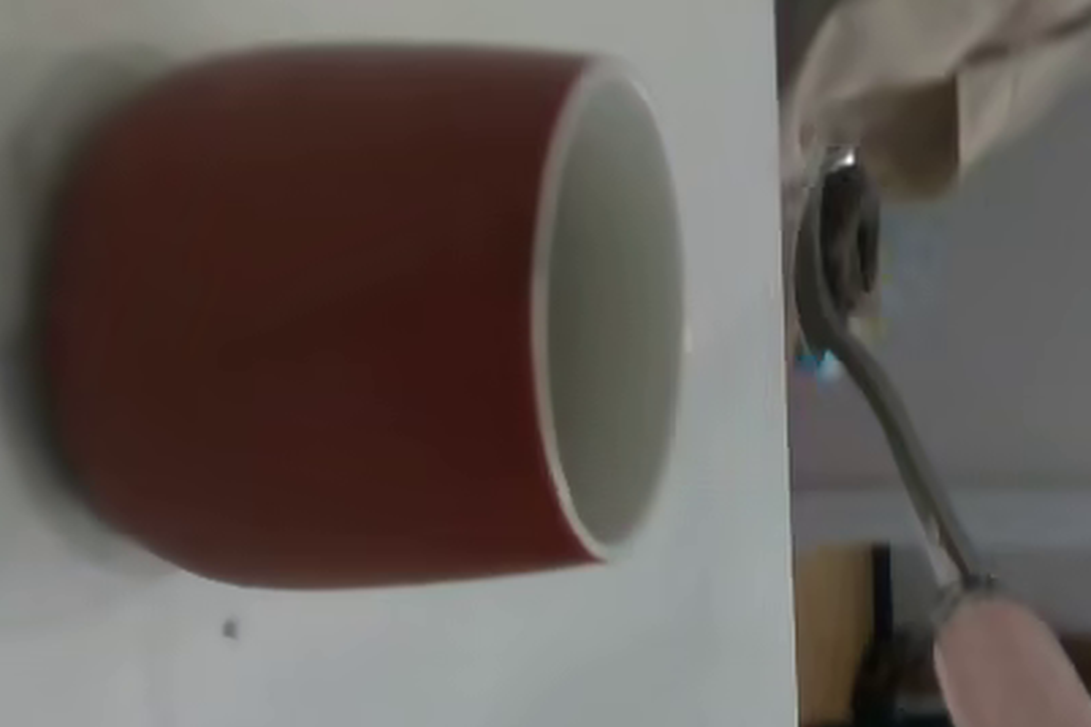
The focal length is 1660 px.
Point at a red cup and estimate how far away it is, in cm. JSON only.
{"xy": [362, 316], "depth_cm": 24.0}
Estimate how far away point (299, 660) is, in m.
0.365
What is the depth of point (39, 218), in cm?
27.7
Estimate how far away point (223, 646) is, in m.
0.336
